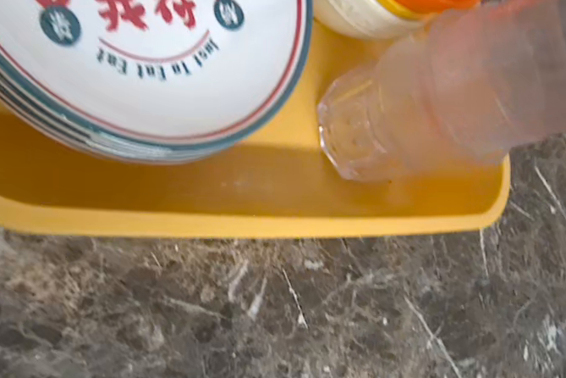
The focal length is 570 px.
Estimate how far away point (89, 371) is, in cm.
25.0
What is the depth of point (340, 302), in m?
0.349
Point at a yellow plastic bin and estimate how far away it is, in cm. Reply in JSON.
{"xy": [262, 191], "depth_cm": 32.6}
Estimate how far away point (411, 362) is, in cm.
37.5
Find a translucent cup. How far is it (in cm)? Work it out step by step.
Position in the image: (505, 74)
Edge pixels: (440, 15), (493, 164)
Span in pixels = sqrt((493 - 440)^2 + (164 - 15)^2) = 158 px
Actual span ≈ 8.1 cm
Distance from the camera = focal length * actual span / span in pixels = 570 * 8.1 / 158 = 29.2 cm
